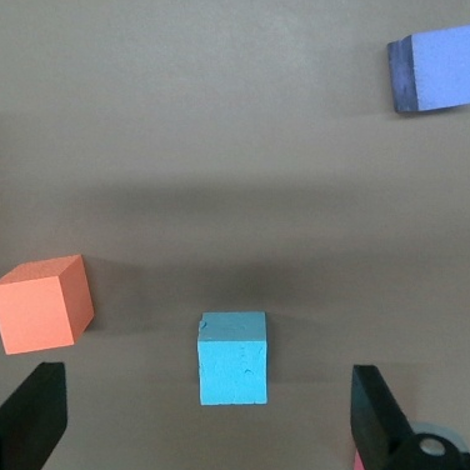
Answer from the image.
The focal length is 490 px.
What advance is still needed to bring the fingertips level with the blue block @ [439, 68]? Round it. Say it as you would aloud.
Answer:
twenty-two centimetres
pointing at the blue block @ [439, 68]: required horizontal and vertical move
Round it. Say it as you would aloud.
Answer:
sixteen centimetres to the right; fourteen centimetres up
